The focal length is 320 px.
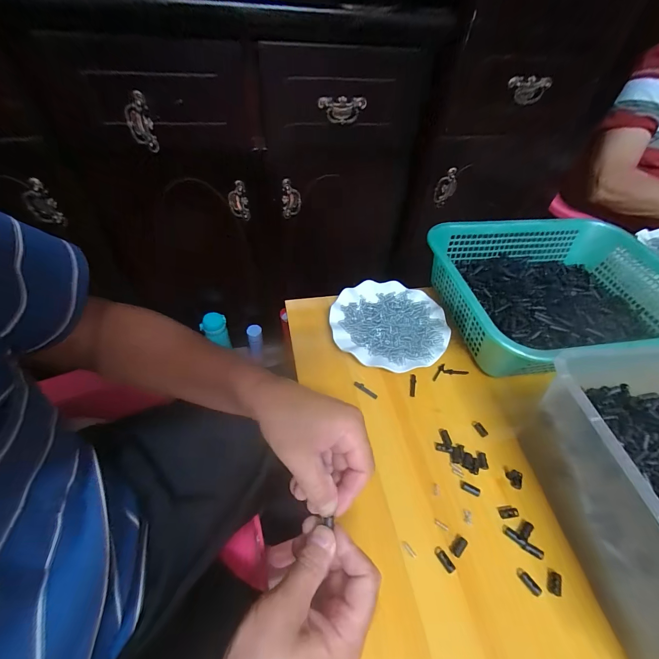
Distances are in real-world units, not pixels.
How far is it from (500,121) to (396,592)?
78.8cm

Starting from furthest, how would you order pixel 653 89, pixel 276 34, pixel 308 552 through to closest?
pixel 653 89, pixel 276 34, pixel 308 552

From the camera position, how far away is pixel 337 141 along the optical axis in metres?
0.647

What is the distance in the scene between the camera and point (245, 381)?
0.275 meters

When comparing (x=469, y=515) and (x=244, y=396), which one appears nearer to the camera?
(x=244, y=396)

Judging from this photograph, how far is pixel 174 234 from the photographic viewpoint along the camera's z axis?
789 millimetres

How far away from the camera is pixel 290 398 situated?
0.272 metres

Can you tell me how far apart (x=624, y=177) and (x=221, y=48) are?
0.884 m

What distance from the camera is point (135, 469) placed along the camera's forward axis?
0.410 meters

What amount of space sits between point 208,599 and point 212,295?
721 mm

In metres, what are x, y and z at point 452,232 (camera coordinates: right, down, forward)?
(0.216, -0.169, 0.564)

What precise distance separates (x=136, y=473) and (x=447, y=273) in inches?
20.63

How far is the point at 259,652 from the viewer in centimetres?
19.8

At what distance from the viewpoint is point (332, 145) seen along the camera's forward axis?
65.1 cm

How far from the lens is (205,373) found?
0.995 feet

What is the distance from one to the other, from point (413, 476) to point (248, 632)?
227 millimetres

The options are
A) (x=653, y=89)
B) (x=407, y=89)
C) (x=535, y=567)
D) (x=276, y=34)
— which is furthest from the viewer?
(x=653, y=89)

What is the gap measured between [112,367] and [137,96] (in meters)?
0.450

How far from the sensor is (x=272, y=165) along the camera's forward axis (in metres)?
0.653

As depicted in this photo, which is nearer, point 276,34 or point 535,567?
point 535,567

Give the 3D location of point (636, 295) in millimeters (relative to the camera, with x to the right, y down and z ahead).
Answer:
(545, -60, 571)

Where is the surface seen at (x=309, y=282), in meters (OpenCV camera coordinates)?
(-0.058, -0.139, 0.955)

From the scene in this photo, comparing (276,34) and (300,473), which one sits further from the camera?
(276,34)
